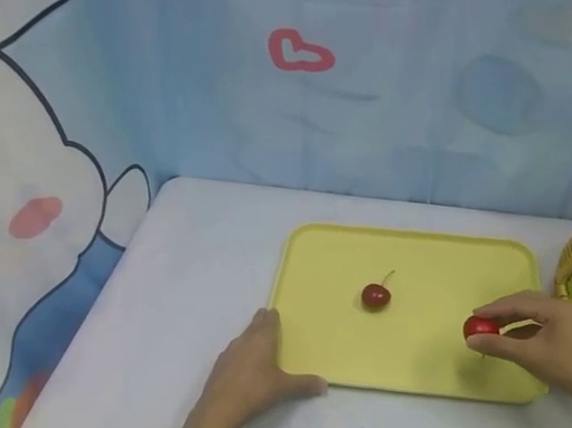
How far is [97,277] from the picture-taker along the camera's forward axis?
685 millimetres

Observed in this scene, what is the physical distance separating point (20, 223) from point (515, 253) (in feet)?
1.795

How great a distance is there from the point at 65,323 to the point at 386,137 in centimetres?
42.6

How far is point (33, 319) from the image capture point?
2.018 feet

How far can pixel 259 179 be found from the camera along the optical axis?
780 mm

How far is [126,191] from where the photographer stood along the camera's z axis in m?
0.704

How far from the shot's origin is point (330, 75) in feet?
1.933

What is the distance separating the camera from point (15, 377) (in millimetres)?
597

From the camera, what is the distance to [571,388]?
0.414 metres

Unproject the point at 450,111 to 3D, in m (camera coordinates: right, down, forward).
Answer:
(0.183, -0.126, 0.586)

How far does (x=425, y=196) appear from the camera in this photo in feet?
2.355

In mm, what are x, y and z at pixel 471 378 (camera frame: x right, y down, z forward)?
(197, 194, 572)

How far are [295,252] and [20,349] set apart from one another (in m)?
0.303

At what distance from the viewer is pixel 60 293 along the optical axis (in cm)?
64.0

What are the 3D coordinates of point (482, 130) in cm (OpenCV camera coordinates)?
(22.3, -10.4, 59.3)
